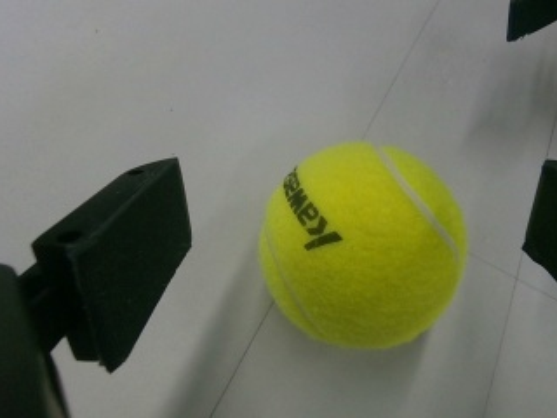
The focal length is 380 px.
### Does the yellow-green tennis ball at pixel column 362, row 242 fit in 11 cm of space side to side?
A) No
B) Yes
B

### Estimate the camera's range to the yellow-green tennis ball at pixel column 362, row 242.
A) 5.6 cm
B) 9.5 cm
B

